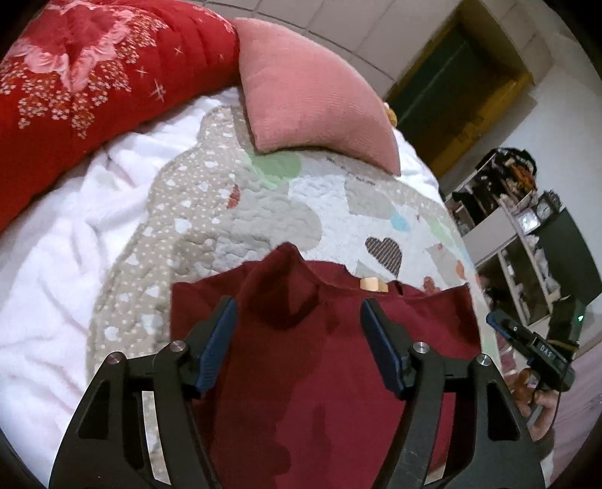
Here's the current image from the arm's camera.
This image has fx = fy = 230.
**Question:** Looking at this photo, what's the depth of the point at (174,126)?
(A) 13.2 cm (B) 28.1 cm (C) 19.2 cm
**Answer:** (B) 28.1 cm

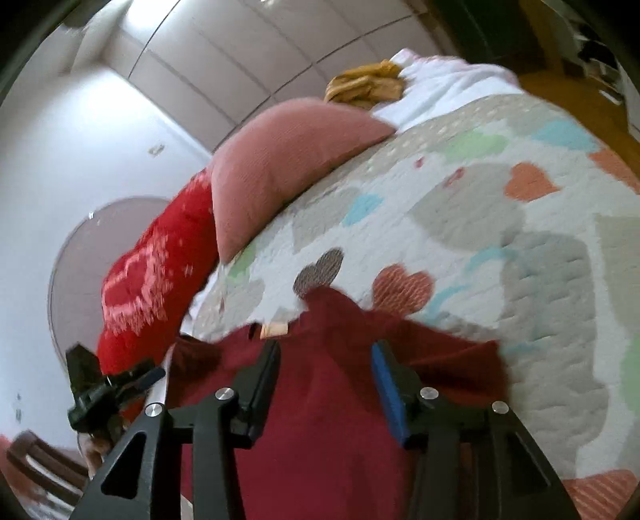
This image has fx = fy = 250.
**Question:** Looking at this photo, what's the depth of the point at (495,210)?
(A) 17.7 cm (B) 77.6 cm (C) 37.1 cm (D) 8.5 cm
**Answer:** (A) 17.7 cm

